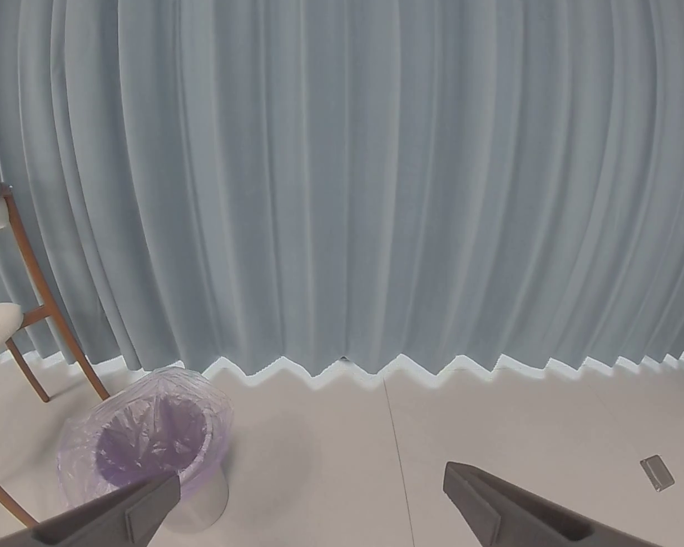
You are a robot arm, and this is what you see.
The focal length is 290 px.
sensor-to-pixel [89, 211] distance:
58.6 cm
sensor-to-pixel [269, 409] distance:
70.6 cm
closer to camera (pixel [269, 194] vs pixel [219, 485]):
Pixel [219, 485]
camera depth of pixel [561, 473]:
48.9 cm
distance from pixel [219, 485] to pixel [399, 112]:
82.2 cm
